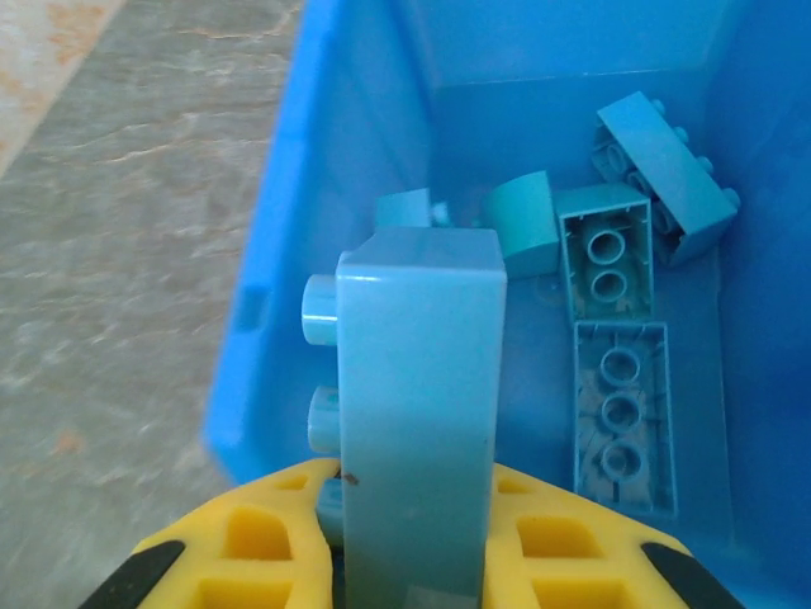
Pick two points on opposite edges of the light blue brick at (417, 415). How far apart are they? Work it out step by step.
Actual span ~ 1.9 cm
Edges: (338, 417), (495, 415)
Span in the image = sqrt((495 - 338)**2 + (417 - 415)**2) = 157 px
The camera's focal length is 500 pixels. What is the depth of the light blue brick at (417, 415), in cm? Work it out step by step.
Distance from the camera = focal length * actual span / span in the image = 500 * 1.9 / 157 = 6.1 cm
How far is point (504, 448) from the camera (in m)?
0.20
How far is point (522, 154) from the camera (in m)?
0.24
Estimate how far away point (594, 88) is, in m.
0.24
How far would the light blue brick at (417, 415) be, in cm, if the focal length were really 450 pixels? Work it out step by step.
Distance from the camera = focal length * actual span / span in the image = 450 * 1.9 / 157 = 5.4 cm
